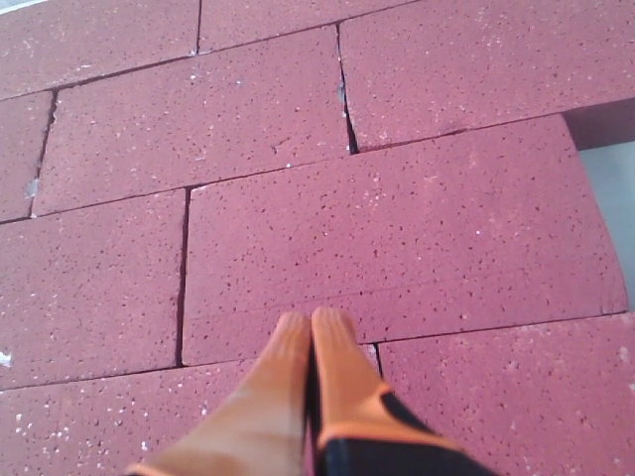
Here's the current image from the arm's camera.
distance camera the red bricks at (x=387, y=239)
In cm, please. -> 28.6 centimetres
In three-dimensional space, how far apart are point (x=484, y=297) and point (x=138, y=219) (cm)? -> 23.2 centimetres
